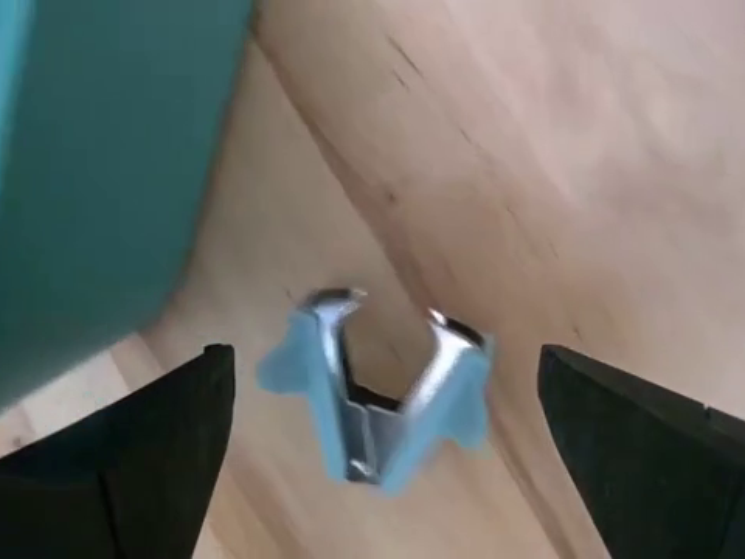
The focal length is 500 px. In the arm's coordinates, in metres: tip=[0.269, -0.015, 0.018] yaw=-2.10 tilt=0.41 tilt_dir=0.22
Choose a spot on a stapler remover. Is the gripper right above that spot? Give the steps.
Stapler remover: at (374, 407)
Going straight down, the gripper lands at: (415, 349)
Gap right in the picture ≈ -0.007 m
Gap up in the picture ≈ -0.012 m
Picture right, in the arm's axes = (cos(yaw), sin(yaw)) = (cos(-2.10), sin(-2.10)) = (-0.505, -0.863)
Picture up, in the arm's axes = (-sin(yaw), cos(yaw)) = (0.863, -0.505)
Move = gap right × picture right + gap up × picture up = -0.007 × (-0.505, -0.863) + (-0.012) × (0.863, -0.505) = (-0.007, 0.012) m
Target = tip + move = (0.269, -0.015) + (-0.007, 0.012) = (0.262, -0.003) m
Length of the move = √((-0.007)² + 0.012²) = 0.014 m
Lined up (within 0.02 m)? 0.014 < 0.02, so yes
